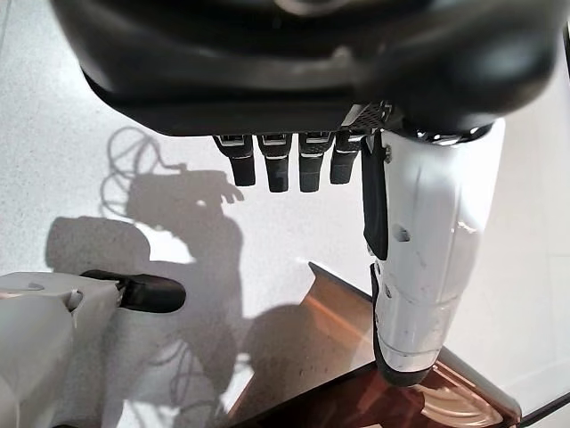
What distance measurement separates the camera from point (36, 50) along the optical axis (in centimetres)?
51.7

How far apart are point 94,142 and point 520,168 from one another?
1318 millimetres

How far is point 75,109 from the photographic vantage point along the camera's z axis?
53.3 centimetres

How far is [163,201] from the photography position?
1.897ft

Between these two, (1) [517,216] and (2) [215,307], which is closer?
(2) [215,307]

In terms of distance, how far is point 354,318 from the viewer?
71.1cm

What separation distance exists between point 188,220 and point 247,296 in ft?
0.666

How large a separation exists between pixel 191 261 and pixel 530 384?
1206 millimetres

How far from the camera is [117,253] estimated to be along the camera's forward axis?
1.766ft

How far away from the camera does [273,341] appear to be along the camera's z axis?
63.6cm

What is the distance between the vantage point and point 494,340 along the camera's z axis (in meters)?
0.935

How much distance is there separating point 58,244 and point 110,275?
0.348ft

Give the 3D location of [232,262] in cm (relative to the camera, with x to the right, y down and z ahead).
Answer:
(-12.9, 11.4, 62.0)

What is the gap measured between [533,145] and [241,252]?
3.923 feet

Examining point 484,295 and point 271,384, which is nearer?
point 271,384

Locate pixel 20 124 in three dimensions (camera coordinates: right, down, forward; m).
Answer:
(-0.474, -0.148, 0.500)

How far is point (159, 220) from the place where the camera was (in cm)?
57.2

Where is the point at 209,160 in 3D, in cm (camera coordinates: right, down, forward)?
(-17.9, -10.6, 62.2)

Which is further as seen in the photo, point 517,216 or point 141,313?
point 517,216

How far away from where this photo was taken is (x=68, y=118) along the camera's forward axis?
527 mm

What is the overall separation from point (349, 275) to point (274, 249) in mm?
212
